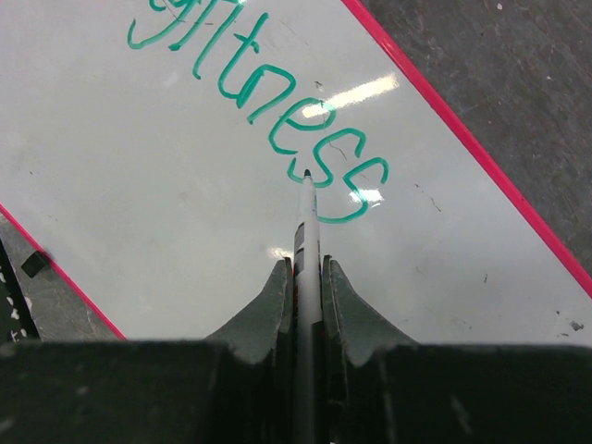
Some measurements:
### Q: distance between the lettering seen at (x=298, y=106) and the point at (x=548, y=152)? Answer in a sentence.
The distance is about 362 mm.

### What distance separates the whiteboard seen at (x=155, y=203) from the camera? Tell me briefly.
Looks like 268 mm.

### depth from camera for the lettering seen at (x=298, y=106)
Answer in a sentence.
It's roughly 209 mm from the lens.

